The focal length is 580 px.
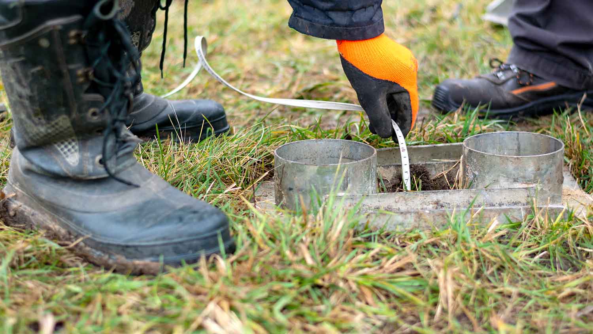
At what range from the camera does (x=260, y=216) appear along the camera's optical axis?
62.1 inches

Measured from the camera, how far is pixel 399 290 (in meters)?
1.40

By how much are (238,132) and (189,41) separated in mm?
1998

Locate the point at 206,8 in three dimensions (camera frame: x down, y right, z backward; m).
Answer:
(-1.36, -0.77, -4.99)

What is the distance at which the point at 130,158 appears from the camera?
1.63 meters

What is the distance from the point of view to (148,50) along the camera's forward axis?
3.89 metres

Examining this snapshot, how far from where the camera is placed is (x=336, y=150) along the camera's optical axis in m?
1.98

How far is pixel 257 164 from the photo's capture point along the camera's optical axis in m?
2.18

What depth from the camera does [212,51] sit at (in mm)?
3941

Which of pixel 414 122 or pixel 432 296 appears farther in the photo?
pixel 414 122

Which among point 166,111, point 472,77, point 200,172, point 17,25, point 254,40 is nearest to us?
point 17,25

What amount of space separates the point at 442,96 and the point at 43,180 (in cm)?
192

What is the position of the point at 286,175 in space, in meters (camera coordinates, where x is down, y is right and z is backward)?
(0.03, -0.03, -1.77)

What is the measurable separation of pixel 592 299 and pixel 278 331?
79 centimetres

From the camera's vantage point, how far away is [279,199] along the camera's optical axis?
1.85 metres

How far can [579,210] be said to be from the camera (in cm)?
186

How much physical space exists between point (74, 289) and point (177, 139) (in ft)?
3.39

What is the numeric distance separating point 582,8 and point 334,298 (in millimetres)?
2016

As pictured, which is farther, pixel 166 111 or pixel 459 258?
pixel 166 111

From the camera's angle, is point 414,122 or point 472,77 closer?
point 414,122

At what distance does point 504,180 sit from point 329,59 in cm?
214

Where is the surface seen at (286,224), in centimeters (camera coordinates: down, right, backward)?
(15, -3, -154)

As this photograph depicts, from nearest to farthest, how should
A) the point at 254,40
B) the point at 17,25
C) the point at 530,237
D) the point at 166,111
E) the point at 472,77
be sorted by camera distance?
the point at 17,25
the point at 530,237
the point at 166,111
the point at 472,77
the point at 254,40
